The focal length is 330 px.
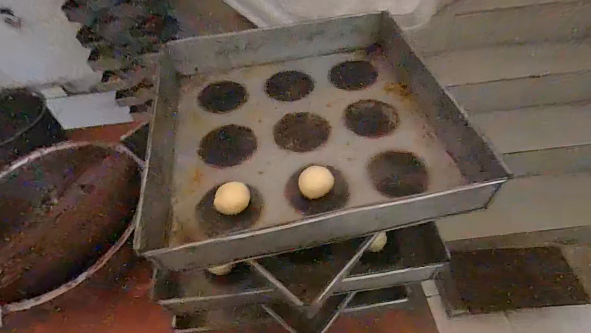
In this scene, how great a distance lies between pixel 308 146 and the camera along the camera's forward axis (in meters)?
0.508

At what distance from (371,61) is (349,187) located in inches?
11.40

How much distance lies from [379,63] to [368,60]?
2.2 cm

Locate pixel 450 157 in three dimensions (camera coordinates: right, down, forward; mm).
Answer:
(217, -14, 459)

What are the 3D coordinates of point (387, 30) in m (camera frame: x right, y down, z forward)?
(0.175, -0.257, 0.625)

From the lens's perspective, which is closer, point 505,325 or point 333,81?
point 333,81

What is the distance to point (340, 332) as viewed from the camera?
59.7 cm

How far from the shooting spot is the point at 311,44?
651mm

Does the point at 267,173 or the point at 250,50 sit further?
the point at 250,50

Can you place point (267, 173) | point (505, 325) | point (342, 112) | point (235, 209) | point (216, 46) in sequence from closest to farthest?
point (235, 209), point (267, 173), point (342, 112), point (216, 46), point (505, 325)

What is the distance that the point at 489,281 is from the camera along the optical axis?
1.469m

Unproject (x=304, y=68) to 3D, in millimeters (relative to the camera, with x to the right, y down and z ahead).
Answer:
(18, -187, 631)

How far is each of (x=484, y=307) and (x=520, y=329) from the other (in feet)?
0.529

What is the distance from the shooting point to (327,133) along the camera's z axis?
1.716ft

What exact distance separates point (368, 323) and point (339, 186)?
0.308 metres

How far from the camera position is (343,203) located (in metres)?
0.438

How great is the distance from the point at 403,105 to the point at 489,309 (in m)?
1.365

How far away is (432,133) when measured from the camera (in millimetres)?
483

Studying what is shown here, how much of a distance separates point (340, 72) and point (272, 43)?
145mm

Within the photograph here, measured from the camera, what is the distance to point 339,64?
24.74 inches

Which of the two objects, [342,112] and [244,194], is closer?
[244,194]

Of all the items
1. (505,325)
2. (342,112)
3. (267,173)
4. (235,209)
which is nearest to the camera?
(235,209)

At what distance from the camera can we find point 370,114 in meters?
0.539
